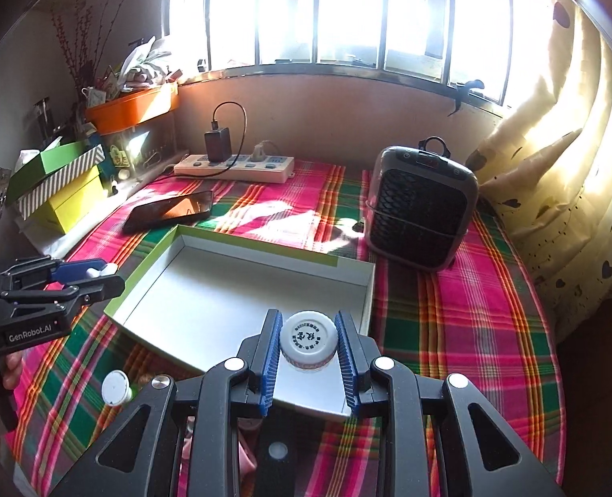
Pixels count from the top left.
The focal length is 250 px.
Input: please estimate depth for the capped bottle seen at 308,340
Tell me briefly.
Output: That's 10.3 centimetres.
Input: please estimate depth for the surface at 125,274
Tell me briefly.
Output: That's 26.4 centimetres.
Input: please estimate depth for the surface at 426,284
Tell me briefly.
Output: That's 25.9 centimetres.
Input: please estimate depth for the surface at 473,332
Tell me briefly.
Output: That's 21.2 centimetres.
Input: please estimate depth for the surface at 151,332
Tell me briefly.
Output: That's 20.4 centimetres.
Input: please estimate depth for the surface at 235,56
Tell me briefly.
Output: That's 44.7 centimetres.
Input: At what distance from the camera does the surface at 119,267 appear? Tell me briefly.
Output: I'd say 27.2 centimetres.
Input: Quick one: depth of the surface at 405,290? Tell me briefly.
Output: Roughly 25.7 centimetres.
